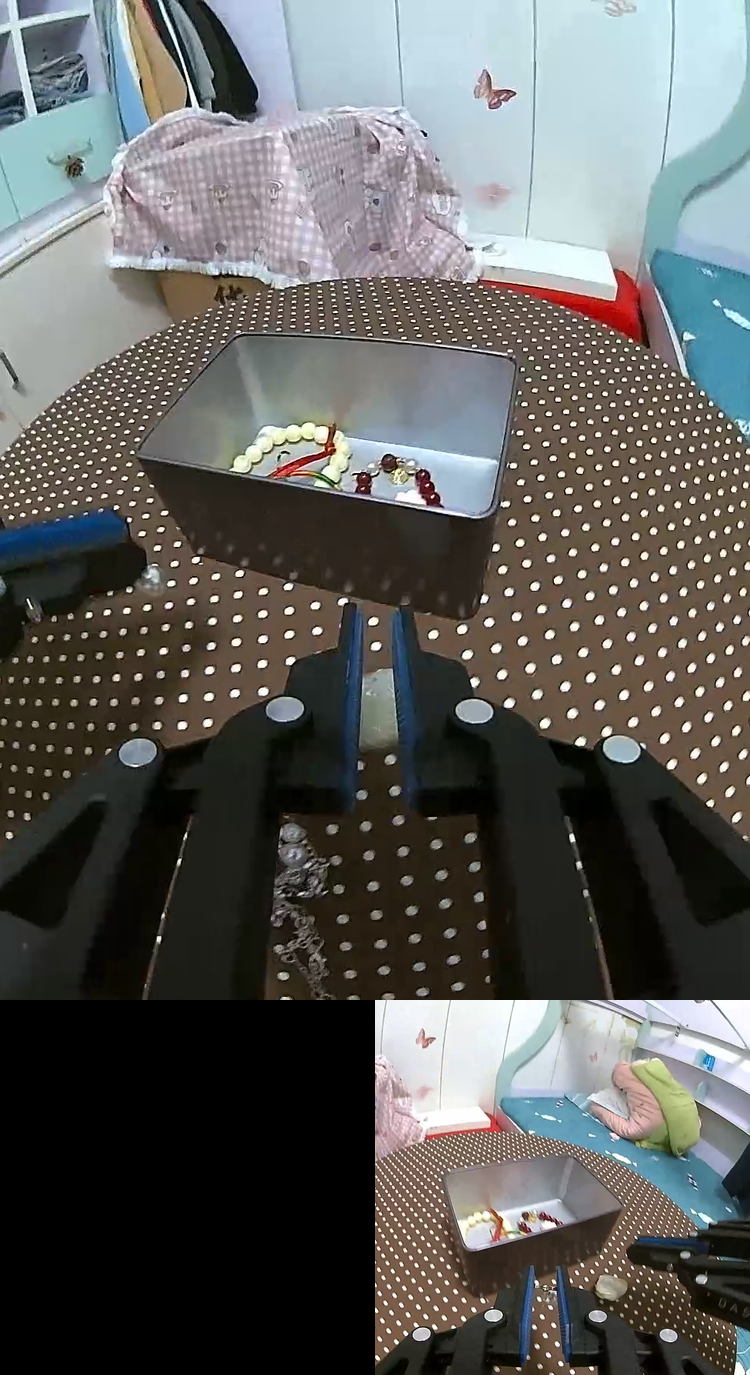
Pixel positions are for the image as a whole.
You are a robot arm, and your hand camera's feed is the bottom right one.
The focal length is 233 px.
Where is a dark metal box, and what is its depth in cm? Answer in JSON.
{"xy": [594, 1221], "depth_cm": 18.7}
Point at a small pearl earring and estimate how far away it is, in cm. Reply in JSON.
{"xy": [546, 1287], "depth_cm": 20.4}
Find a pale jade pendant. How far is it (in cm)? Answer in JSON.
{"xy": [610, 1286], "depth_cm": 19.9}
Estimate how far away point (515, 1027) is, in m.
1.123
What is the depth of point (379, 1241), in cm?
20.1
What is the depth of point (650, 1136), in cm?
119.4
